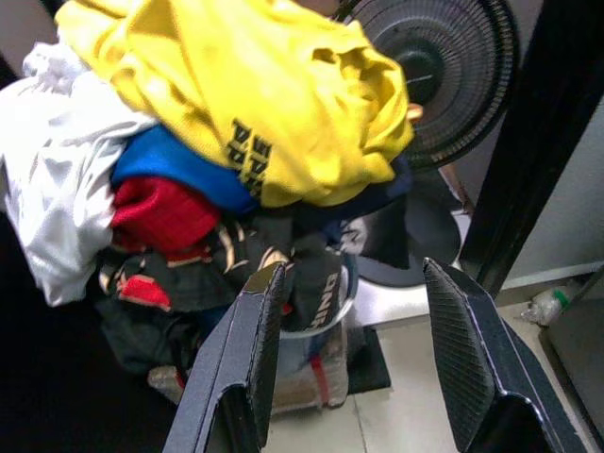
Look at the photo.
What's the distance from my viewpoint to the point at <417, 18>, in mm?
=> 607 mm
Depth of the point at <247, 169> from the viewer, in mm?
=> 272 mm
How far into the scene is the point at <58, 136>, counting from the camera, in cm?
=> 29.2 cm
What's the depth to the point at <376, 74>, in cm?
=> 37.0 cm
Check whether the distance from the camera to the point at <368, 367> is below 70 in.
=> Yes
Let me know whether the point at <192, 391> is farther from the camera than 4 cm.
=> Yes
